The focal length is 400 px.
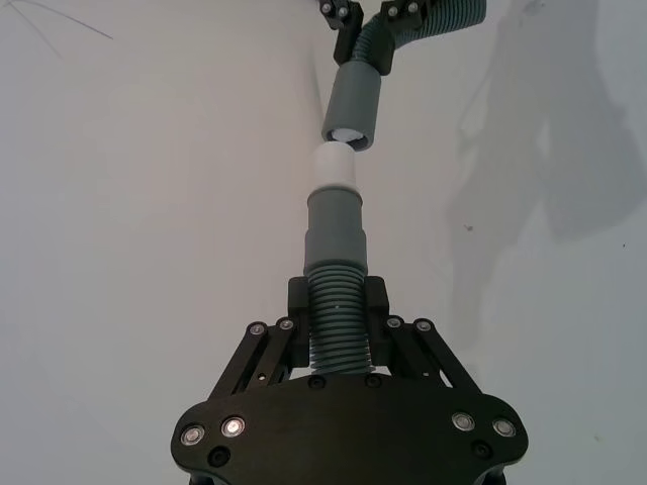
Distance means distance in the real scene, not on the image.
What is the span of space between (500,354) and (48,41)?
19.25 inches

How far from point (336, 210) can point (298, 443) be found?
0.100 m

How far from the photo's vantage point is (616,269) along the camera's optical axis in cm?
20.8

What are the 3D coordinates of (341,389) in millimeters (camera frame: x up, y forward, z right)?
(-37, 102, 5)

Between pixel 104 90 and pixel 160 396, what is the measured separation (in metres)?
0.287

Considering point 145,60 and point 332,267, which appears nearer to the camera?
point 332,267

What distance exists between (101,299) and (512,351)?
0.324 metres

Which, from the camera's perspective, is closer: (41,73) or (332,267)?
(332,267)

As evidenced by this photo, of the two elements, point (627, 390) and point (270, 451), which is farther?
point (627, 390)

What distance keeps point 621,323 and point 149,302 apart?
13.11 inches

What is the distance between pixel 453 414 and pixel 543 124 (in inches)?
10.01

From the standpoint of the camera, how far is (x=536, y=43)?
305 mm

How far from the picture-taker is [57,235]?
0.358 meters

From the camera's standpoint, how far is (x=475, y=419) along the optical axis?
0.308 ft

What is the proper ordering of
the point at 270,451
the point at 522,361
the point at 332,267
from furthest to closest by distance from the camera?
the point at 522,361
the point at 332,267
the point at 270,451

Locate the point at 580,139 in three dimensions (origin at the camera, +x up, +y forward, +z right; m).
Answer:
(0.067, 0.252, 0.165)

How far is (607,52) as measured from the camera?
0.261 m

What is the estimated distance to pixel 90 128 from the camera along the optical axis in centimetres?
37.3

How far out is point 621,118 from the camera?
237 millimetres

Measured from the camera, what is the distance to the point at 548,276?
0.774 feet

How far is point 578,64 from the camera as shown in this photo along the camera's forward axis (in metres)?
0.273

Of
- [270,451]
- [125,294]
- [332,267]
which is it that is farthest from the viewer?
[125,294]

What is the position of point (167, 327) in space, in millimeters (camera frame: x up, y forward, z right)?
(-71, 338, -132)
